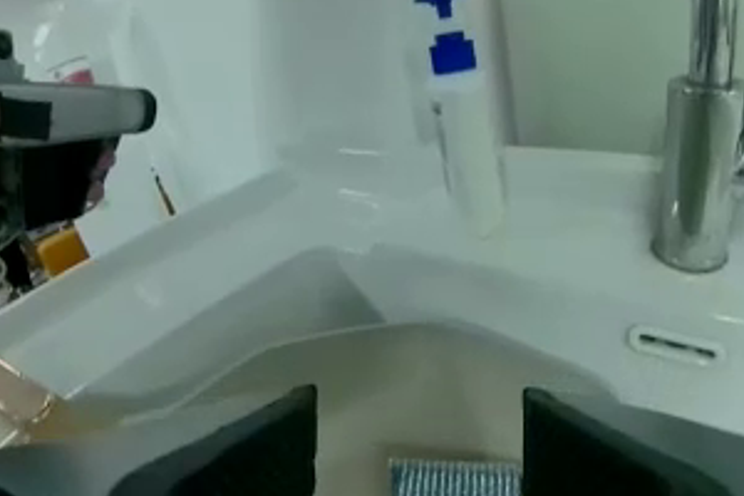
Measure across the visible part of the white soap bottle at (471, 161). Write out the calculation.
True size: about 14.0 cm
Edges: (447, 34), (486, 234)
Apparent size = sqrt((486 - 447)^2 + (234 - 34)^2) = 204 px
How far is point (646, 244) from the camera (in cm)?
22.6
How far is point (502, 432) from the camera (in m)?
0.237
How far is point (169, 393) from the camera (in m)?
0.224
